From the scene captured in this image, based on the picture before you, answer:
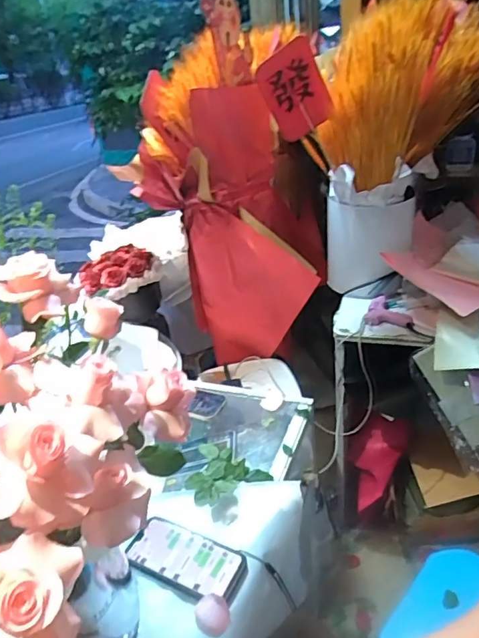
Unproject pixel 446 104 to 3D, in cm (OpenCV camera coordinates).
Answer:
(60.6, -62.6, 144.9)

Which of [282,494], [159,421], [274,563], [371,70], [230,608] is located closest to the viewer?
[159,421]

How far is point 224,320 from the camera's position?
148.7 centimetres

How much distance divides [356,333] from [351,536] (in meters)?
0.742

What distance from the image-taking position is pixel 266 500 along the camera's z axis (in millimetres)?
733

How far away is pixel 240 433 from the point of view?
36.99 inches

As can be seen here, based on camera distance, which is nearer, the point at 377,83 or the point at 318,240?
the point at 377,83

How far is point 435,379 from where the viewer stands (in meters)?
1.177

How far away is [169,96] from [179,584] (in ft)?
3.300

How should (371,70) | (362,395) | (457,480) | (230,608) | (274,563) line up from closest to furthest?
(230,608), (274,563), (371,70), (362,395), (457,480)

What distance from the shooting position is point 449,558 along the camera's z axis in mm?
938

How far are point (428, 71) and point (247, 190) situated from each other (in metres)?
0.517

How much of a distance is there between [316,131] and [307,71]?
5.64 inches

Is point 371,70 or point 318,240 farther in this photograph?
point 318,240

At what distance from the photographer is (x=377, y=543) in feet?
4.955

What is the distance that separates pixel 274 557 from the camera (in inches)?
26.00

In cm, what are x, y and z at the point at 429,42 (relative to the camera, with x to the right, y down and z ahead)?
(42.4, -61.3, 110.8)

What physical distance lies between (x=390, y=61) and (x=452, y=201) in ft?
3.040

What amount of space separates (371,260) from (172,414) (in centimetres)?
99.8

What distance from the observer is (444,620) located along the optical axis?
2.940 feet

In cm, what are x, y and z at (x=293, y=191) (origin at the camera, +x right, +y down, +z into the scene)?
(20.1, -47.1, 183.9)

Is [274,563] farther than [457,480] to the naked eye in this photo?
No

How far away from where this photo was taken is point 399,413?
1231 mm
